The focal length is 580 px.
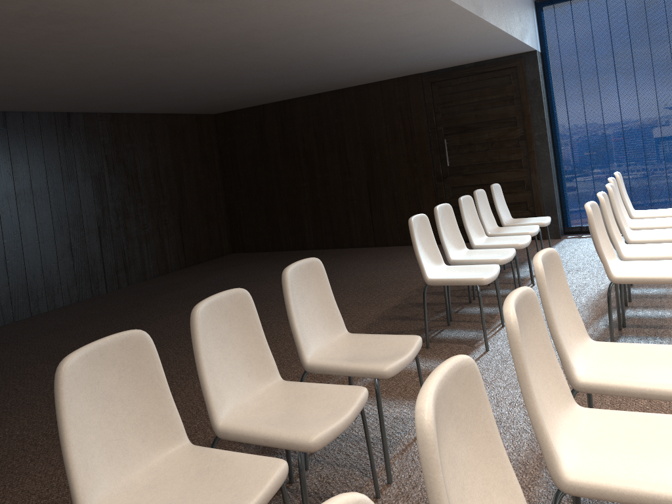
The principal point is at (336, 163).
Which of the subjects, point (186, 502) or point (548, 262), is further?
point (548, 262)

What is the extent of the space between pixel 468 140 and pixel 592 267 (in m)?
2.71

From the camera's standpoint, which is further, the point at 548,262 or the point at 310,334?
the point at 310,334

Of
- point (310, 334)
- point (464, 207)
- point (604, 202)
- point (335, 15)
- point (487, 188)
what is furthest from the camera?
point (487, 188)

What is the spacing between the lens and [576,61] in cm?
742

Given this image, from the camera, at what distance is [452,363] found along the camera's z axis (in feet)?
4.13

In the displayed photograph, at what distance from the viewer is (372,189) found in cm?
867

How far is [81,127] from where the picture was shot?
7715 millimetres

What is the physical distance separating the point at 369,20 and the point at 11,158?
15.8 feet

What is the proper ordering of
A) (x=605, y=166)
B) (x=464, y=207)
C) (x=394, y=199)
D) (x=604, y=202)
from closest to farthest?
(x=604, y=202), (x=464, y=207), (x=605, y=166), (x=394, y=199)

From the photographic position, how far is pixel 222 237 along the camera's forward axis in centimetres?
989

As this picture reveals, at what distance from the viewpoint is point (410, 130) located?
8.31m

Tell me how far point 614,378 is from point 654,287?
3164 millimetres

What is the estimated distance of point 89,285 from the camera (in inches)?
298

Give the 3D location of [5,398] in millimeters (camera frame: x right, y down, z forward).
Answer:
(-2346, 1667, 4084)

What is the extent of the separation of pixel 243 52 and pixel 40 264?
398cm

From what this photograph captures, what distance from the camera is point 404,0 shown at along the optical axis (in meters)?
4.17

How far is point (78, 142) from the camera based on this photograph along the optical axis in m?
7.65

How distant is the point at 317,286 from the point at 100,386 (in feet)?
4.30

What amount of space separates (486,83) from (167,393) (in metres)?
6.65

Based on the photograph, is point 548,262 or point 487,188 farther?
point 487,188

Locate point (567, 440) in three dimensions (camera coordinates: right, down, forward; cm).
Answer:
(68, 81, 169)

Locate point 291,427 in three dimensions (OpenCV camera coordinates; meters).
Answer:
(-0.16, 0.92, 1.99)
